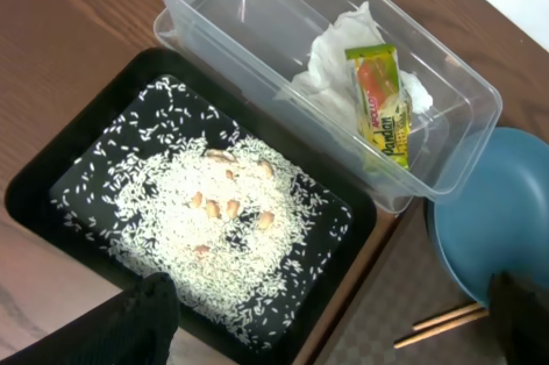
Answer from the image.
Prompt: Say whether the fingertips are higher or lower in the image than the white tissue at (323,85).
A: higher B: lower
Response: B

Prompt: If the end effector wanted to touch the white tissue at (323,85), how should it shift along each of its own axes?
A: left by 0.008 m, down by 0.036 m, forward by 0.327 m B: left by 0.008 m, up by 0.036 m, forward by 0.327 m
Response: A

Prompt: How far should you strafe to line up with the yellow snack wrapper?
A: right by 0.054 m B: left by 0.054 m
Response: A

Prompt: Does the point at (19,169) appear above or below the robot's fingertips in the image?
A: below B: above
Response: B

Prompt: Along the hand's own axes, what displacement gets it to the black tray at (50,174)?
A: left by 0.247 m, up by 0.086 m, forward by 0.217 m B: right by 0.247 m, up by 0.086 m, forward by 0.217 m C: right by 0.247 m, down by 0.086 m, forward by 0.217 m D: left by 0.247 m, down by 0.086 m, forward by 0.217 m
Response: D

